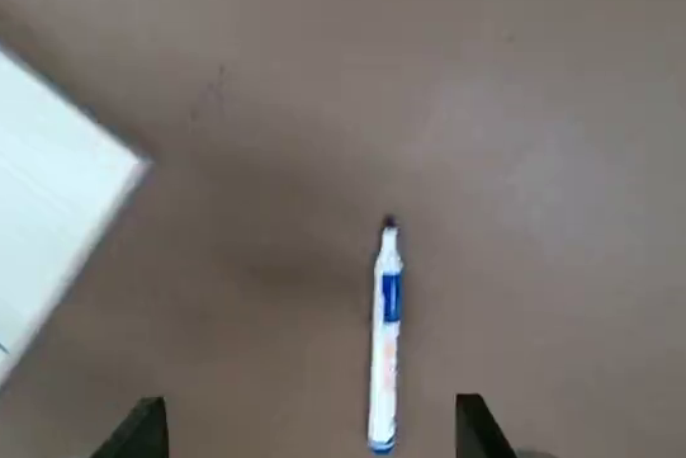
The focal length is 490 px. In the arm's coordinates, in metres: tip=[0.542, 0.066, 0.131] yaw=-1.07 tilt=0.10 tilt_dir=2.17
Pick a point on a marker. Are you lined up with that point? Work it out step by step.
Marker: at (383, 338)
Going straight down, the gripper lands at: (351, 294)
Error right in the picture ≈ 0.019 m
Error up in the picture ≈ -0.022 m
Picture right, in the arm's axes = (cos(yaw), sin(yaw)) = (cos(-1.07), sin(-1.07)) = (0.480, -0.877)
Picture up, in the arm's axes = (-sin(yaw), cos(yaw)) = (0.877, 0.480)
Move = error right × picture right + error up × picture up = 0.019 × (0.480, -0.877) + (-0.022) × (0.877, 0.480) = (-0.010, -0.027) m
Goal = tip + move = (0.542, 0.066) + (-0.010, -0.027) = (0.532, 0.039) m
Distance to move = √((-0.010)² + (-0.027)²) = 0.029 m
Lined up (within 0.02 m)? 0.029 ≥ 0.02, so no
